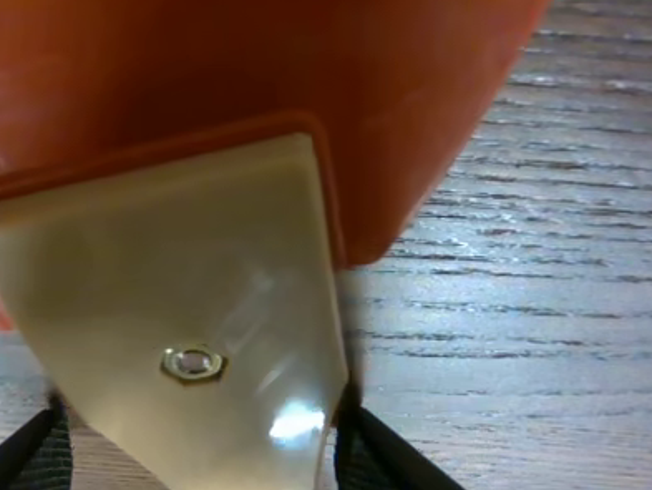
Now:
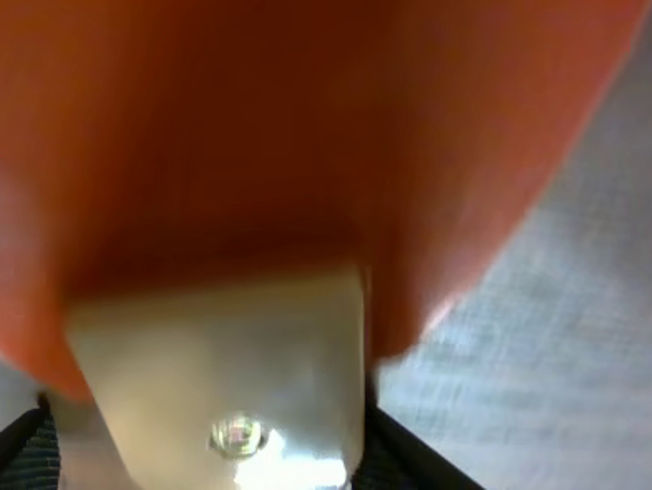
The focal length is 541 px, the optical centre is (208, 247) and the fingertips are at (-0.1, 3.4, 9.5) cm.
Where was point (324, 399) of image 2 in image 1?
[288, 310]
